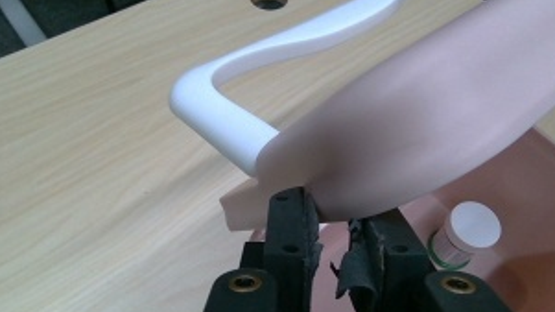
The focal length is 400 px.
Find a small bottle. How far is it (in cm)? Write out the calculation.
Pixel: (469, 233)
Edge pixels: (448, 218), (474, 252)
Apparent size = sqrt((474 - 448)^2 + (252 - 218)^2) = 43 px
Actual size ≈ 3.2 cm
Distance = focal length * actual size / apparent size = 400 * 3.2 / 43 = 29.8 cm
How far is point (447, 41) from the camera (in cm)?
8.4
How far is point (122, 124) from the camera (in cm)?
40.3
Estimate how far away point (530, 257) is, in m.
0.335
